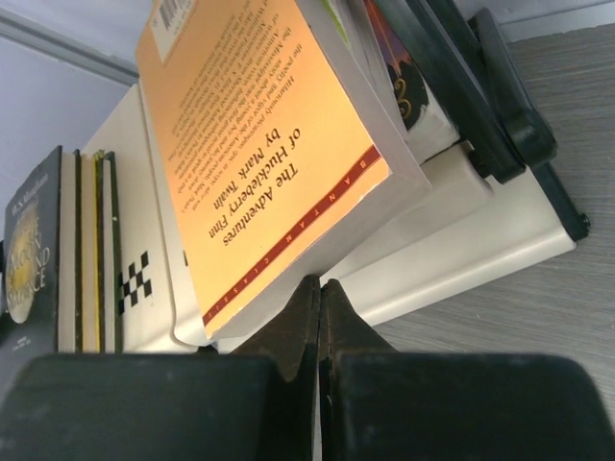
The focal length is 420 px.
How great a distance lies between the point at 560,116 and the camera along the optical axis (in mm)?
355

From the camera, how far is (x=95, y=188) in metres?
0.39

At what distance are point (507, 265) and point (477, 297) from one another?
49 millimetres

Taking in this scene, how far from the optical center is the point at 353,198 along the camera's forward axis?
115 millimetres

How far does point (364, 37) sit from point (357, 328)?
12.2 cm

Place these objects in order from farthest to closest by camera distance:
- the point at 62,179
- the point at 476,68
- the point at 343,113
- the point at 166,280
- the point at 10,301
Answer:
1. the point at 10,301
2. the point at 62,179
3. the point at 166,280
4. the point at 476,68
5. the point at 343,113

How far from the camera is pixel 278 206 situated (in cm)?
13.7

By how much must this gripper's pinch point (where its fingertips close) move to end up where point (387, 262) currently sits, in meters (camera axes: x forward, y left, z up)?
(0.272, -0.078, -0.013)

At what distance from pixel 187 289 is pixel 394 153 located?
220 mm

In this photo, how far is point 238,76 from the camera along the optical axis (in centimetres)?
15.9

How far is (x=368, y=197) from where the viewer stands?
0.371ft

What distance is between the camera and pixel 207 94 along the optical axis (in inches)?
6.95

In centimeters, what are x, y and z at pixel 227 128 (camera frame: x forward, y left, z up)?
(16.3, 3.1, 4.0)

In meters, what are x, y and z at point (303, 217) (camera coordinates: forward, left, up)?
(0.128, 0.001, 0.004)

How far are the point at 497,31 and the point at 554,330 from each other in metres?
0.24

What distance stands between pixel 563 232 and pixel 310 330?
304mm

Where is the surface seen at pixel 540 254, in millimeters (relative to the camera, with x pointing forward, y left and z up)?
(334, -194, -20)

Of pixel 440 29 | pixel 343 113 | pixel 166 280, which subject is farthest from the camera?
pixel 166 280

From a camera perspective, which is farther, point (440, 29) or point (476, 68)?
point (476, 68)

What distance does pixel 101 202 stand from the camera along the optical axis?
1.264 ft

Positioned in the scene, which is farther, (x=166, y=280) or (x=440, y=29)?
(x=166, y=280)

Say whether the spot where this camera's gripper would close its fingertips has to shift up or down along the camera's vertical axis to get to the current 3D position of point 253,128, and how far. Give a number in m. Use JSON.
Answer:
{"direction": "up", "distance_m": 0.056}

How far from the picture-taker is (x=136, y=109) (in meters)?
0.38

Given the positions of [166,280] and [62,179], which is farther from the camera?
[62,179]

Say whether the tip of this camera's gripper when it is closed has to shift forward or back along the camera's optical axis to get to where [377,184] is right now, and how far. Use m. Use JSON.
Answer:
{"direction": "back", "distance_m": 0.040}

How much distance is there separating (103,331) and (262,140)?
0.28 m

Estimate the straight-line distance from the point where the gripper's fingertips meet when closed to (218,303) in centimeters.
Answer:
4.0
